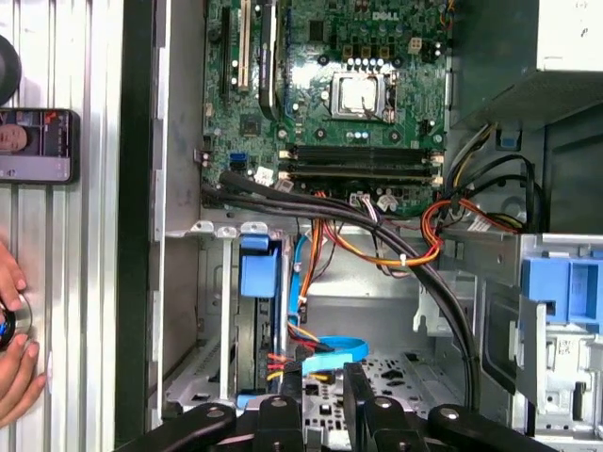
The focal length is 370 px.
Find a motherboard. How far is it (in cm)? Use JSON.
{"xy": [325, 101], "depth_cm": 37.7}
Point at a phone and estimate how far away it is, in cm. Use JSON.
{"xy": [39, 137], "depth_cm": 38.9}
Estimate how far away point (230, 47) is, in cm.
37.5
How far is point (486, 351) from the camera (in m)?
0.27
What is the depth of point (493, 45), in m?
0.29
